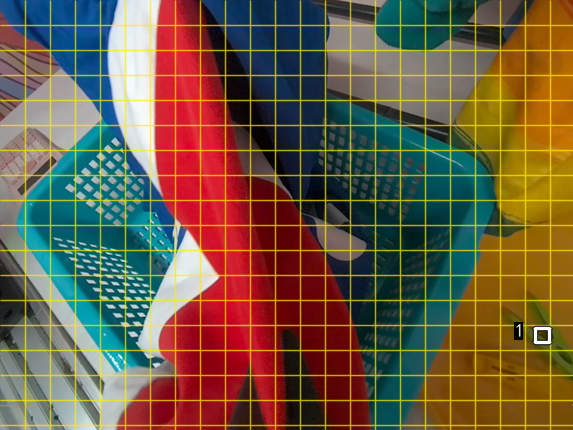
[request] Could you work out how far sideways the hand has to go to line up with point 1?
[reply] Right by 0.219m
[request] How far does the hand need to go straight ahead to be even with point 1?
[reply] About 0.115m
